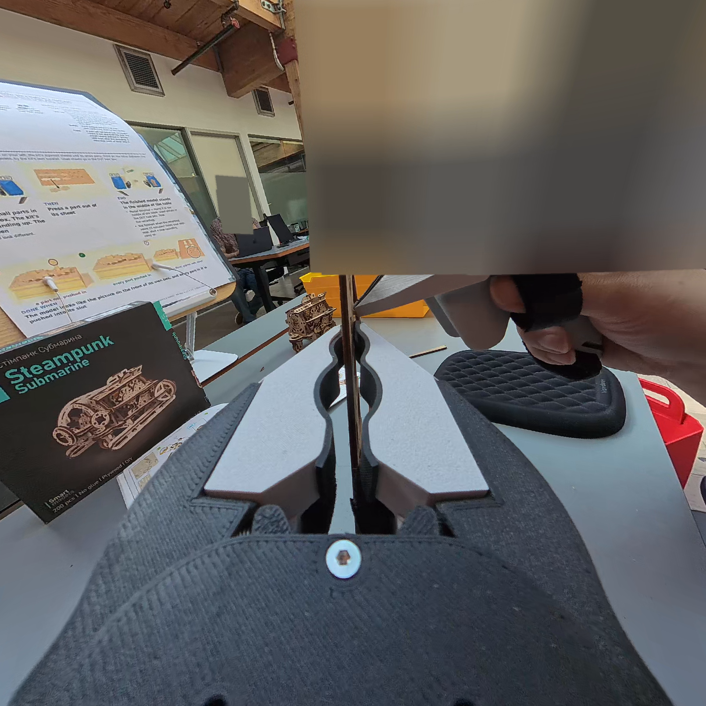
Q: please estimate depth for the point at (x=321, y=427)
Measure in mm. Use a full sentence.
A: The estimated depth of the point at (x=321, y=427) from the camera is 79 millimeters.
Q: the depth at the point at (x=145, y=32), in mm? Use a full sentence.
A: The point at (x=145, y=32) lies at roughly 3583 millimeters from the camera.
Q: Which is the closer of the two, the point at (x=44, y=508) or the point at (x=82, y=110)? Use a full sentence.
A: Of the point at (x=44, y=508) and the point at (x=82, y=110), the camera is closer to the point at (x=44, y=508).
